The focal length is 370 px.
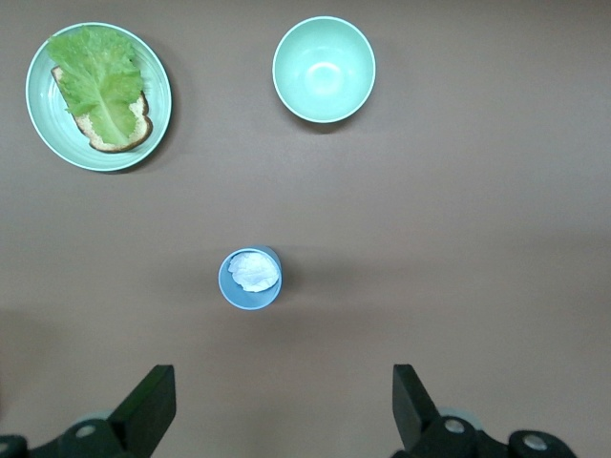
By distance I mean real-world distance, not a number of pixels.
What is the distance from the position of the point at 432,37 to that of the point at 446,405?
56.8 centimetres

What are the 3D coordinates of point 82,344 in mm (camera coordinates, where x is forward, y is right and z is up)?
(575, -354, -175)

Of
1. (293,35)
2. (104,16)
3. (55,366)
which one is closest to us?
(293,35)

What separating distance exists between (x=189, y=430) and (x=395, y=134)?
569 mm

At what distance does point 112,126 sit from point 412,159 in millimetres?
420

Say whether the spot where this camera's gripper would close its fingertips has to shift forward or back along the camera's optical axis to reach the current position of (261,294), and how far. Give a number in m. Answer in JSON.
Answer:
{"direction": "forward", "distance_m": 0.351}

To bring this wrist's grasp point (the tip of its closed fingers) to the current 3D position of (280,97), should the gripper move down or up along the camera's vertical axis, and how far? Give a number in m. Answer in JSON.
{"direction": "up", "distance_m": 0.240}

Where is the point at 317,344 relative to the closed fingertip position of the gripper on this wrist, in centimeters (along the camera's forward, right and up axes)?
(41.7, 2.4, -11.4)

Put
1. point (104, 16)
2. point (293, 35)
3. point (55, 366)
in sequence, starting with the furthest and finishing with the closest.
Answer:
point (55, 366) → point (104, 16) → point (293, 35)

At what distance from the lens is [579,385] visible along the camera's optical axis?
1.959 ft

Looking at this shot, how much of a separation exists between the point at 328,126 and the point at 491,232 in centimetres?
29.4

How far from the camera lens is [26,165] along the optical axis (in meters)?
0.54

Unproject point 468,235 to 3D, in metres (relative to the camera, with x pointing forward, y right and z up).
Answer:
(0.563, 0.244, -0.003)

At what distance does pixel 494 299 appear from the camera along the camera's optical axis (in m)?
0.58

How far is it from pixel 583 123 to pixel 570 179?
8.4 centimetres

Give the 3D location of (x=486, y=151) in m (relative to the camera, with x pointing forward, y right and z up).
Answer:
(0.547, 0.264, 0.122)

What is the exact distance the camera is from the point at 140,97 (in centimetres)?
51.4

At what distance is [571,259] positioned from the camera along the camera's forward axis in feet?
1.87

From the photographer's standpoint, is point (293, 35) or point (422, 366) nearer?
point (293, 35)

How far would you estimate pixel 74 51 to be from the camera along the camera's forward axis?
1.603ft

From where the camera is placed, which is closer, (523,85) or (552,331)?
(523,85)

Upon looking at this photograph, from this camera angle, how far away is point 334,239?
22.06 inches

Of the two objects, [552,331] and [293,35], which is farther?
[552,331]

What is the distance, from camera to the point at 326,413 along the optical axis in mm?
596

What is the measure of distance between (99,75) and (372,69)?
363 millimetres

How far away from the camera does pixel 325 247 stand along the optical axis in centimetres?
56.2

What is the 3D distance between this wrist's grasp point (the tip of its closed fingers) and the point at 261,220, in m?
0.40
